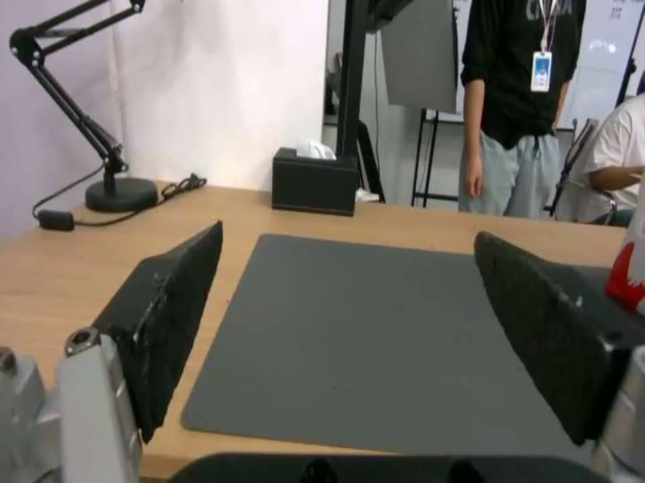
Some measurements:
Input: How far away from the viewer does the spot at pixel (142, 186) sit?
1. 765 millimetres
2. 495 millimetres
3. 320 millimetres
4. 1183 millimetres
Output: 1
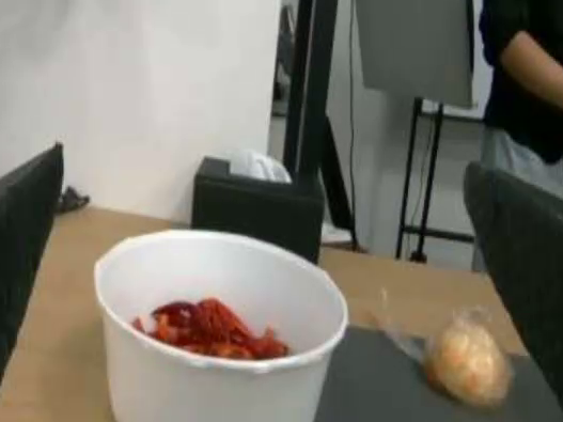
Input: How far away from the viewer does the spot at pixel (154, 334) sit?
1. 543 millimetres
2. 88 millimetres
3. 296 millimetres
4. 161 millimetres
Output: 1
